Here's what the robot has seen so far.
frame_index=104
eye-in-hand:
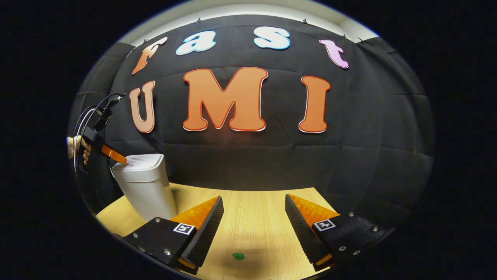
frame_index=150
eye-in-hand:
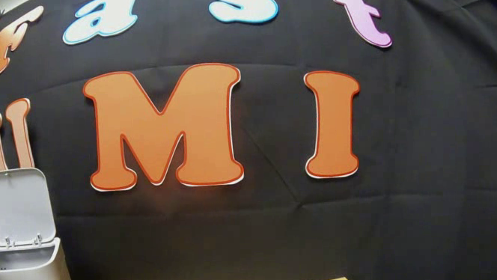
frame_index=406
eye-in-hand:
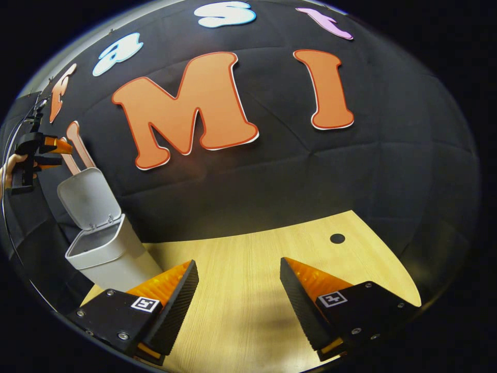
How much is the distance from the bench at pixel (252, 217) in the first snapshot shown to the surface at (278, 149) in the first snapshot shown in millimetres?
~365 millimetres

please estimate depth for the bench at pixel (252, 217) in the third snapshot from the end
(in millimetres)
~432 millimetres

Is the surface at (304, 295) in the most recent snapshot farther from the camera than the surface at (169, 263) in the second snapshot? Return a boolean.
false

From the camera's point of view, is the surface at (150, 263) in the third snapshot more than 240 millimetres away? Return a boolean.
true

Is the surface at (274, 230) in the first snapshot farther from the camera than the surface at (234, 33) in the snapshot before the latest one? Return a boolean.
false

